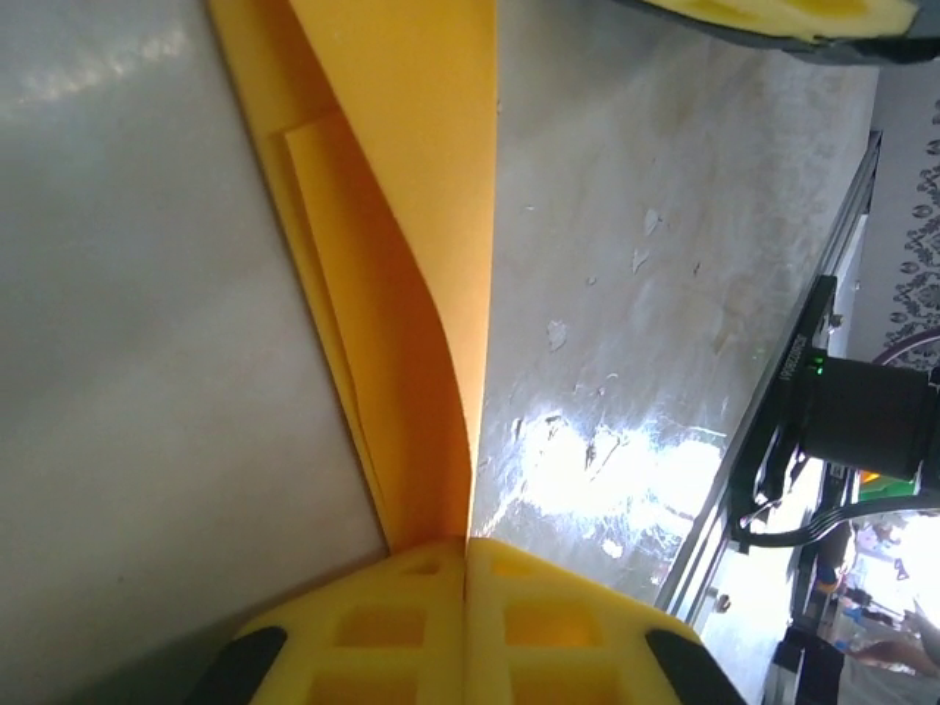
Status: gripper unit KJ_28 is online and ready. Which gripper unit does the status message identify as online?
KJ_28
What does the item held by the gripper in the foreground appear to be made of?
It appears to be made of paper or thin card.
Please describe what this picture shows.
A yellow gripper holds a folded orange sheet over a shiny, scuffed grey surface, with a black device and cables along the right side.
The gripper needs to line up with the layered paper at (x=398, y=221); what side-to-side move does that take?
8 millimetres to the left
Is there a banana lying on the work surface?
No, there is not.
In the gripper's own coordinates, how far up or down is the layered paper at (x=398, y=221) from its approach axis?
57 millimetres up
